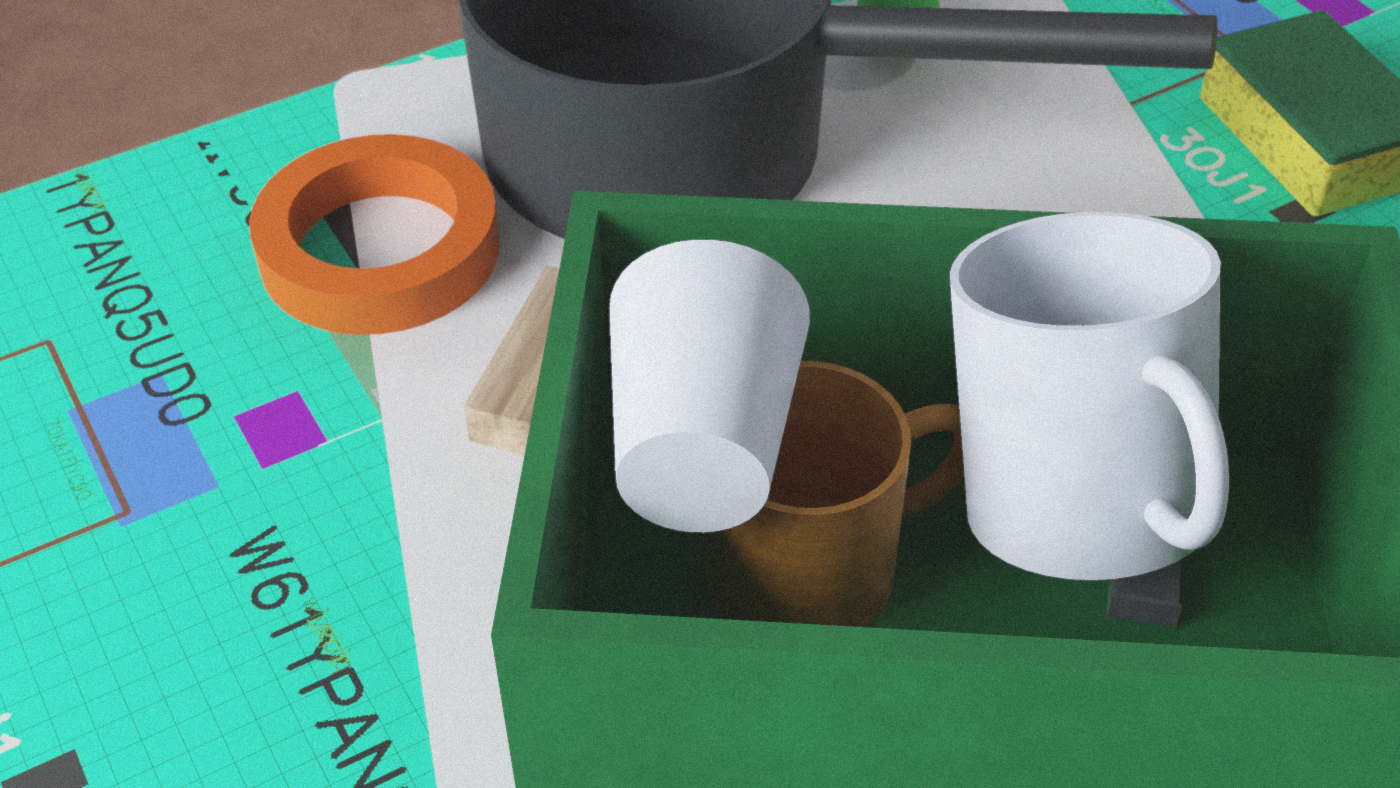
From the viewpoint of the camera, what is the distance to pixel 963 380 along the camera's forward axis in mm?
598

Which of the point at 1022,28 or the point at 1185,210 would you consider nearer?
the point at 1022,28

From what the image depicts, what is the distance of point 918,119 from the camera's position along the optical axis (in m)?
0.865

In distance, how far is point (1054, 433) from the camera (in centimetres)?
57.2

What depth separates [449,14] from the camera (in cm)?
249.4

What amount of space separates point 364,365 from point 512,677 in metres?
0.262

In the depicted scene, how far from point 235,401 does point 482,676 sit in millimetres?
182

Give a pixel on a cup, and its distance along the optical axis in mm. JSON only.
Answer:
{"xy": [702, 380], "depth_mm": 549}

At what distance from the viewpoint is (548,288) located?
75.3cm

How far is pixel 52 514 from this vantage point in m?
0.698

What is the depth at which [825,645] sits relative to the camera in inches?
19.98

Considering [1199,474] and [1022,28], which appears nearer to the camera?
[1199,474]

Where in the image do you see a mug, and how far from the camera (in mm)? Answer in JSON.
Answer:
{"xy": [828, 469], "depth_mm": 677}

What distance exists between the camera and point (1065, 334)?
552 millimetres

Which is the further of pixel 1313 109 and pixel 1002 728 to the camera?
pixel 1313 109

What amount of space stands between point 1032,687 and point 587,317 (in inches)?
8.30

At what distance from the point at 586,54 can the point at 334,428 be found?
271mm

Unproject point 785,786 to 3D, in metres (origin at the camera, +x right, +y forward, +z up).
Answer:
(0.028, 0.562, -0.127)

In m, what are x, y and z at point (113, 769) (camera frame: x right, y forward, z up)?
(-0.209, 0.618, -0.134)
